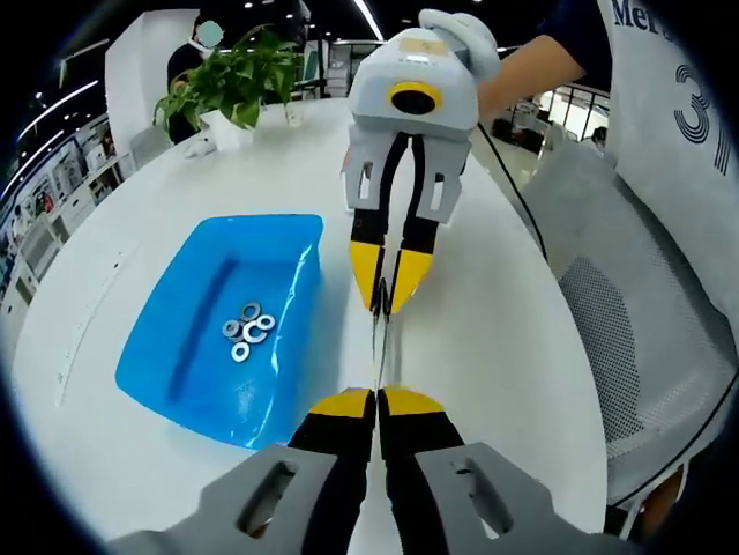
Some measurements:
> Tell me how far into the scene the spot at pixel (425, 158) sits, measured from the camera. Measure in cm. No need to be exact.
15 cm
> distance from camera to the spot at pixel (298, 377), in cm? No need to be exact.
15 cm
> Say the depth of the spot at pixel (426, 244). Measure in cm. No need to be exact.
15 cm
> What is the distance between the camera and the spot at pixel (188, 382), in cm? No need to be exact.
13 cm
> If you stretched a string from the spot at pixel (185, 281) straight to the spot at pixel (426, 244), how long would it be, in cm? No need to be exact.
19 cm
> Give me the range from the camera to the spot at pixel (477, 408). Measure in cm. No need to be exact.
14 cm
